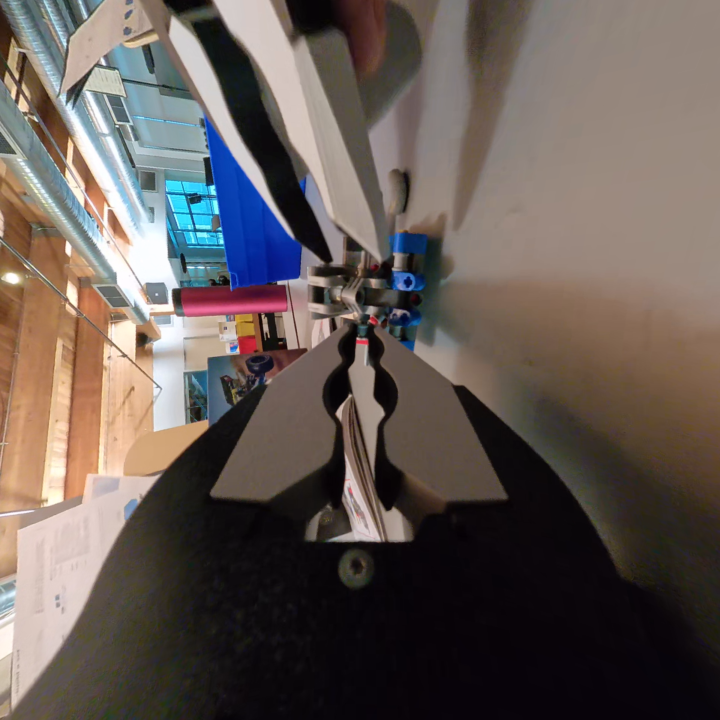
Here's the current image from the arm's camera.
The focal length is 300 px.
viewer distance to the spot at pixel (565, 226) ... 8.4 centimeters
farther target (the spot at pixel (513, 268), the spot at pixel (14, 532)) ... The spot at pixel (14, 532)
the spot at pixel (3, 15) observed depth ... 372.4 centimeters
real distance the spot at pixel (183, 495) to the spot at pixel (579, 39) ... 14.4 centimeters
